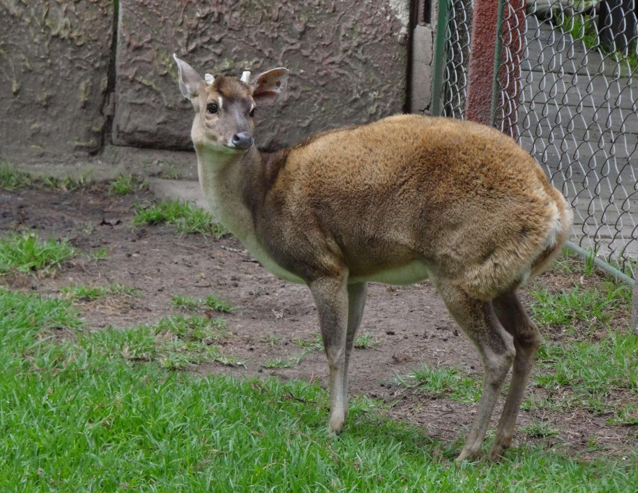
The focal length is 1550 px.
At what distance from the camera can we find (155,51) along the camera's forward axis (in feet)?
45.8

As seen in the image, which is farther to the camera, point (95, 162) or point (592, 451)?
point (95, 162)

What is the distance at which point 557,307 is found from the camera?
32.9 feet

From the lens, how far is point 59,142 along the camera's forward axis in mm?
14312

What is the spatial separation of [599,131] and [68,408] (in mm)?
10380

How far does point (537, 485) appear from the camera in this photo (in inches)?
239

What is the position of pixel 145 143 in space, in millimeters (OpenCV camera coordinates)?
(-1614, -960, 14414)

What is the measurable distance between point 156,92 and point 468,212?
7844 millimetres

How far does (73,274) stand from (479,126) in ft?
13.7

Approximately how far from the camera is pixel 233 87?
8.22m

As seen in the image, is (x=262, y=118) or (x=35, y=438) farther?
(x=262, y=118)

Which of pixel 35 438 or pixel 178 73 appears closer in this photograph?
pixel 35 438

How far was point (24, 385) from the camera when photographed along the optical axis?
7.04 meters

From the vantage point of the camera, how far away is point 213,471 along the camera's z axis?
5875 millimetres

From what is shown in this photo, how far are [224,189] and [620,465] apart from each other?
8.61ft

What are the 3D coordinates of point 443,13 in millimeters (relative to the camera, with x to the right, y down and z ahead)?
(1129, -2116, 14047)

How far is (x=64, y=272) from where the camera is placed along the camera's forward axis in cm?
1059

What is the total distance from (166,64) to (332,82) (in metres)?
1.55

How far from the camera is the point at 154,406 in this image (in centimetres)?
678

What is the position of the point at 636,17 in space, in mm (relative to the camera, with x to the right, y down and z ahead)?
(3004, -2168, 14656)

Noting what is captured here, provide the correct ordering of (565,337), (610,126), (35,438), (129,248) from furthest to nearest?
(610,126)
(129,248)
(565,337)
(35,438)

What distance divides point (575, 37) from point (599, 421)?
12.5 m

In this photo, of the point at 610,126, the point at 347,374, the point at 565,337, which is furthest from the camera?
the point at 610,126
